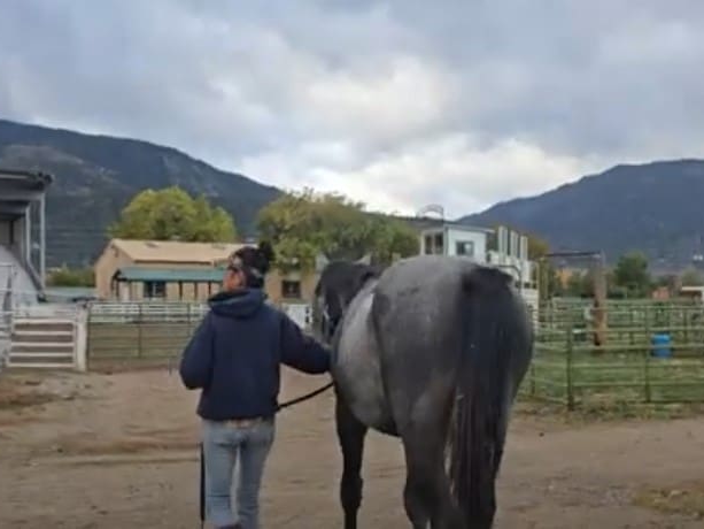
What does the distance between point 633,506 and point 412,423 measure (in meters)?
3.31

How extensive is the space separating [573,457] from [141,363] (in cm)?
1120

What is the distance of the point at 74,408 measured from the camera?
12.5 meters

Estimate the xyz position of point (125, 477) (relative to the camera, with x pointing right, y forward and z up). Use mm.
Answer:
(-1868, 8403, -1759)

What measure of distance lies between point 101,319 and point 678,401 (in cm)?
1937

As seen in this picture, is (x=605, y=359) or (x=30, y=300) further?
(x=30, y=300)

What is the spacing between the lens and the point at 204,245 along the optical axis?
2555 inches

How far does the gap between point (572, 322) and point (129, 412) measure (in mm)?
6078

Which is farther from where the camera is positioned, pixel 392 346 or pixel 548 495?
pixel 548 495

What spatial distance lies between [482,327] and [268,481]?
4580 mm

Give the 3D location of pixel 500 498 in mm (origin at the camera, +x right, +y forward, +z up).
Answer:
(1033, 7128, -1630)

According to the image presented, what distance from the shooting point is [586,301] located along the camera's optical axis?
74.2 feet

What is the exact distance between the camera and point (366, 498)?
283 inches

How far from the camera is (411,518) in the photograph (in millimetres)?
4104

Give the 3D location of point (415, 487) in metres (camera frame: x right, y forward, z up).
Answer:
(0.25, 4.01, -0.87)

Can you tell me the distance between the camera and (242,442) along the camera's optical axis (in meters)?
4.12

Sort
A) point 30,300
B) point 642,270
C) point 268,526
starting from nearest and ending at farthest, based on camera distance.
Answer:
point 268,526, point 30,300, point 642,270

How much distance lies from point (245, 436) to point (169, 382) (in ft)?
39.0

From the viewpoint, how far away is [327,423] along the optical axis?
11.9m

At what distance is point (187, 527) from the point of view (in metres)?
6.17

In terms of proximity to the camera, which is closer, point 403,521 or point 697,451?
point 403,521

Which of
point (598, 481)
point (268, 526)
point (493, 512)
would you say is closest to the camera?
point (493, 512)

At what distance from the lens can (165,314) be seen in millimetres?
27357
